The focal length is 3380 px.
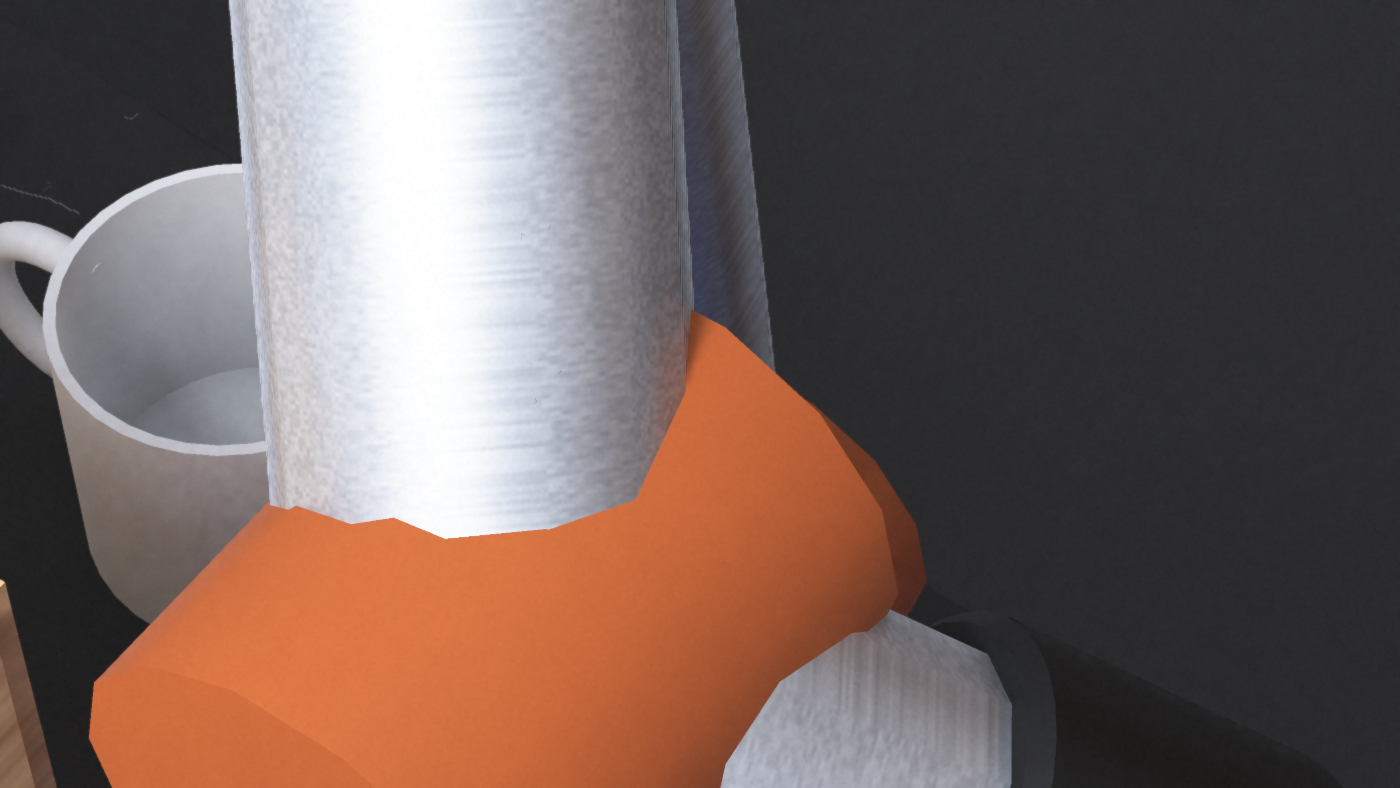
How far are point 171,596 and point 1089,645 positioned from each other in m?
0.86

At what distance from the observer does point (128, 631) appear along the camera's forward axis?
84.3 centimetres

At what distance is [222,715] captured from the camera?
0.45m

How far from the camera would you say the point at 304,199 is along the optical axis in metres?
0.46

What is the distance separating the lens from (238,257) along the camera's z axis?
85.5cm

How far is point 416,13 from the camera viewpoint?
445 mm

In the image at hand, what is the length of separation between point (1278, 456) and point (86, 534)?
37.56 inches

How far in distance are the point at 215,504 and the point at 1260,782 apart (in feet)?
1.12

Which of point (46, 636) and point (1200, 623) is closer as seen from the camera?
point (46, 636)

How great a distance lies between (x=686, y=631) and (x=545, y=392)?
1.52 inches

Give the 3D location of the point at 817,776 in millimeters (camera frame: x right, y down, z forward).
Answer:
(17, 54, 480)

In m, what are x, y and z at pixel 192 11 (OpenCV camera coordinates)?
(-0.281, -0.212, 1.875)

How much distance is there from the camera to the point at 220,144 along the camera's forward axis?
5.951 feet

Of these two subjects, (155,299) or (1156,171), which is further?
(1156,171)

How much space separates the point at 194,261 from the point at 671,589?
16.30 inches

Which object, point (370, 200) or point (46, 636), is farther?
point (46, 636)

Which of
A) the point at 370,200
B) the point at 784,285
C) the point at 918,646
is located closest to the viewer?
the point at 370,200

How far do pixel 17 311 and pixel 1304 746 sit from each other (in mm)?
882

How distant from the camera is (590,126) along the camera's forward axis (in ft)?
1.49

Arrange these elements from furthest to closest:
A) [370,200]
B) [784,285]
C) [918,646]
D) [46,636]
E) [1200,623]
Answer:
1. [784,285]
2. [1200,623]
3. [46,636]
4. [918,646]
5. [370,200]

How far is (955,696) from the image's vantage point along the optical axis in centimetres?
49.8

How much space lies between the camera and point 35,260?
0.83m

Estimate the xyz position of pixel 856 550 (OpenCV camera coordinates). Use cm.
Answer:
(2.2, 2.2, 48.5)
